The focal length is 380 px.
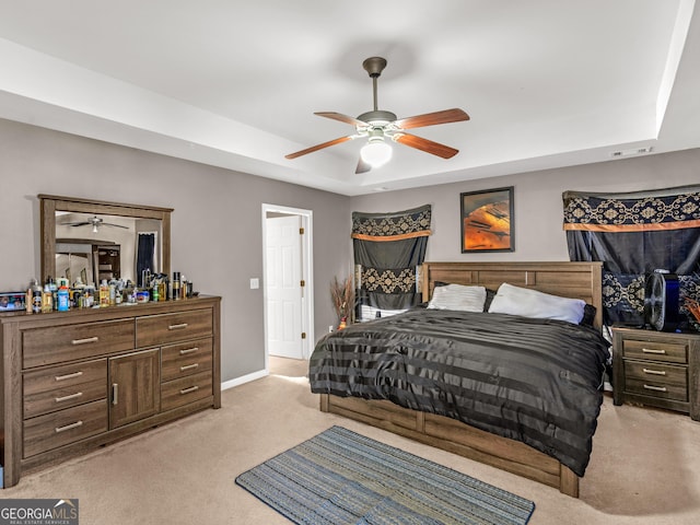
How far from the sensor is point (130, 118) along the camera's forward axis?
9.38 feet

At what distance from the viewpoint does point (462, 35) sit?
7.38 ft

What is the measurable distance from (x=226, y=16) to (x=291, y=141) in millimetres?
2135

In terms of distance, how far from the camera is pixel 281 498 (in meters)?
2.21

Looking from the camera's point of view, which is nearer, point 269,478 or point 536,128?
point 269,478

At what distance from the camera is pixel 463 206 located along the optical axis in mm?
4953

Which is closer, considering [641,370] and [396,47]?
[396,47]

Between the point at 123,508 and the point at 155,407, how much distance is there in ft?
3.27

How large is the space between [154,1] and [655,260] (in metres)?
4.56

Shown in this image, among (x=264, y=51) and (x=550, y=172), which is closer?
(x=264, y=51)

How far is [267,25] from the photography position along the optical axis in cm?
215

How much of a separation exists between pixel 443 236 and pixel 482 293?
1007mm

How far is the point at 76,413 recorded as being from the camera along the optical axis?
2.62 metres

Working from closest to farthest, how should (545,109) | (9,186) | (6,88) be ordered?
1. (6,88)
2. (9,186)
3. (545,109)

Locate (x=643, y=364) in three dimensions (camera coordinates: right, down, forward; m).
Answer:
(2.61, 0.91, 3.42)

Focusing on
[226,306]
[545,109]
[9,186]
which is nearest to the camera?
[9,186]

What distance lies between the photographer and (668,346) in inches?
130

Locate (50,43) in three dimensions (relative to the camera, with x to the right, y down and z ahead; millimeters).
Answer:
(-1804, -1322, 2318)

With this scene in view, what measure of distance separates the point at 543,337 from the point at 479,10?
2.26 meters

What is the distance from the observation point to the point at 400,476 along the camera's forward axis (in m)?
2.41

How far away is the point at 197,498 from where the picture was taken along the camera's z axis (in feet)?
7.29

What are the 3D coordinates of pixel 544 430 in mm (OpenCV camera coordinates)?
(1127, 975, 2232)

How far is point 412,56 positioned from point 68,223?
9.24 ft
